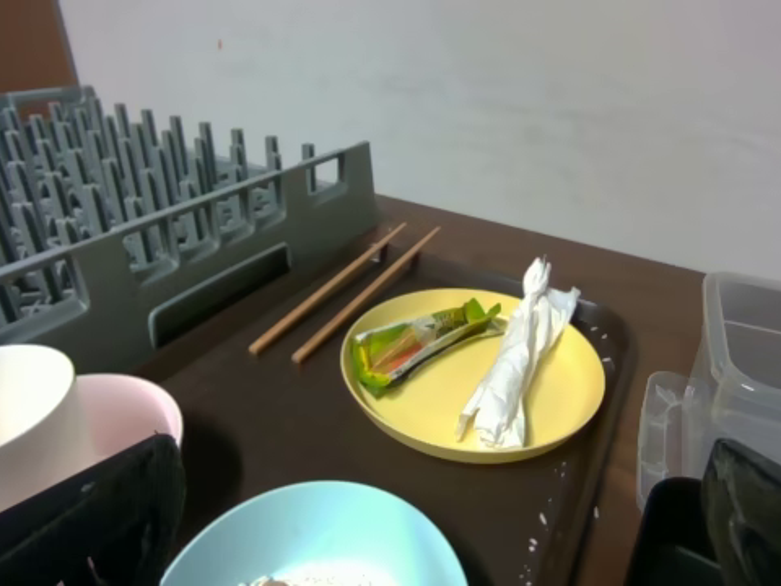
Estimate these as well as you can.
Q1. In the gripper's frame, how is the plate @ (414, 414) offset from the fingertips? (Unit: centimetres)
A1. 1.6cm to the left, 14.4cm down and 20.7cm forward

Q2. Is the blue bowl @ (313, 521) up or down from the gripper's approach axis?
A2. down

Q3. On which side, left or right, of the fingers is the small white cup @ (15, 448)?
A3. left

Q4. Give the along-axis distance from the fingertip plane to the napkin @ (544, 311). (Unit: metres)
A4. approximately 0.296m

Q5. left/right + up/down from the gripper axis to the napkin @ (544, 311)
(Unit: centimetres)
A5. 8.2cm to the right and 11.4cm down

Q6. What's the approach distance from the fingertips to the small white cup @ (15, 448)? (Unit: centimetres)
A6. approximately 8.4cm

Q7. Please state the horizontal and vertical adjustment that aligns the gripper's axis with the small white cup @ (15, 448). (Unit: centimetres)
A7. 16.2cm to the left and 6.7cm down

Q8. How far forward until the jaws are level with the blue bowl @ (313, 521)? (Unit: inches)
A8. approximately 4.0in

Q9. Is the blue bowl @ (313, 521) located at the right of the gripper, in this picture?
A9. no

